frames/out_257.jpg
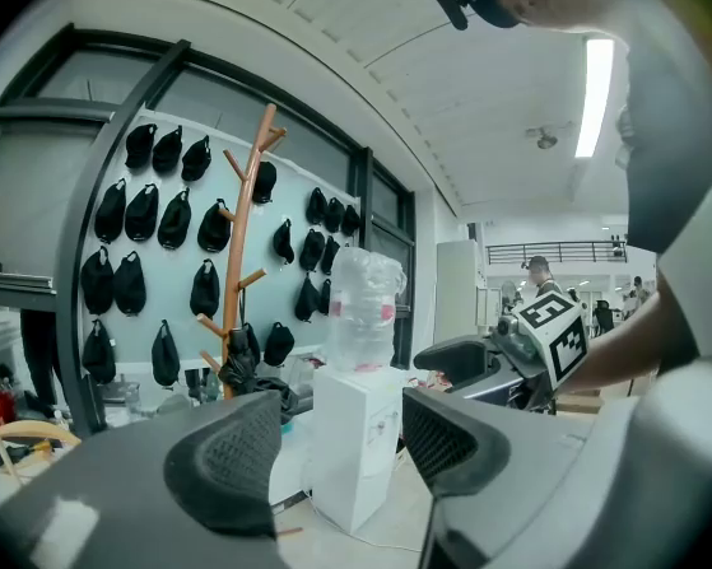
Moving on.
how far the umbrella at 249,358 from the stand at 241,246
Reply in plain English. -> Straight-line distance, the umbrella at 249,358 to the stand at 241,246: 27 centimetres.
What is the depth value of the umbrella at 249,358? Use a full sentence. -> The umbrella at 249,358 appears at a camera distance of 38 centimetres.
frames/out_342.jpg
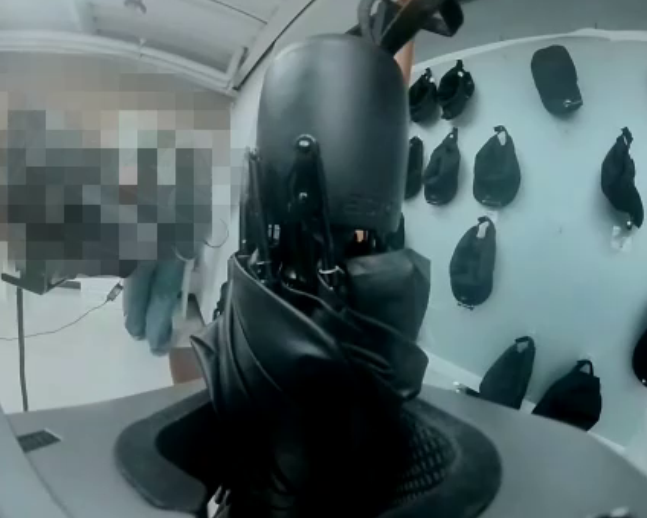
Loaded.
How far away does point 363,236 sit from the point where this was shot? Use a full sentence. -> Seen from the camera, point 363,236 lies at a depth of 9 centimetres.
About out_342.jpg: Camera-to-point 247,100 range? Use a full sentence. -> The image puts point 247,100 at a depth of 192 centimetres.
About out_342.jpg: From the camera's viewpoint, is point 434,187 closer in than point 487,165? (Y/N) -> N
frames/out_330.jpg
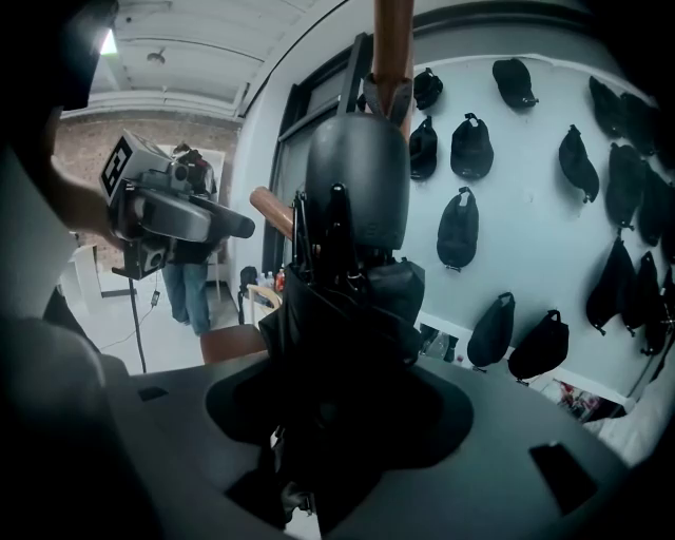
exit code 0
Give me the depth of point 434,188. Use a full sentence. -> The distance from the camera to point 434,188 is 52 centimetres.
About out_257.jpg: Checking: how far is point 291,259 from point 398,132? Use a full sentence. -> The vector from point 291,259 to point 398,132 has a length of 159 centimetres.
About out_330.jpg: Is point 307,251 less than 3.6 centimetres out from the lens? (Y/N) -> N
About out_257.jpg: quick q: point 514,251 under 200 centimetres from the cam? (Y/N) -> N
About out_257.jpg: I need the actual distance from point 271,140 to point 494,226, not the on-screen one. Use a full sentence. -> Point 271,140 and point 494,226 sit about 796 centimetres from each other.
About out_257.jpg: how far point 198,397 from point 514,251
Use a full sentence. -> Measured in 3D, the distance from point 198,397 to point 514,251 is 819 centimetres.
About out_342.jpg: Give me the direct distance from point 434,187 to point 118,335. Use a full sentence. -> Going straight from point 434,187 to point 118,335 covers 229 centimetres.
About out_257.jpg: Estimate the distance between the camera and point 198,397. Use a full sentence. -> Point 198,397 lies at roughly 82 centimetres from the camera.
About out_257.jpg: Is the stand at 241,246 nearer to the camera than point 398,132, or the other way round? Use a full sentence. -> Between point 398,132 and the stand at 241,246, the one more in the foreground is the stand at 241,246.
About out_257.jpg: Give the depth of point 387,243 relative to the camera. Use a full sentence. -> The image puts point 387,243 at a depth of 191 centimetres.
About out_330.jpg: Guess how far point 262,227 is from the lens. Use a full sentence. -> Seen from the camera, point 262,227 lies at a depth of 150 centimetres.
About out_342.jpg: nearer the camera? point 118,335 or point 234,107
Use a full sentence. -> Of the two, point 118,335 and point 234,107, the one nearest the camera is point 118,335.
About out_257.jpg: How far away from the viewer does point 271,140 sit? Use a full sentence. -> Point 271,140 is at a depth of 44 centimetres.
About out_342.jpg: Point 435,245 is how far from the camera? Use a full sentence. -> The distance from the camera to point 435,245 is 80 centimetres.
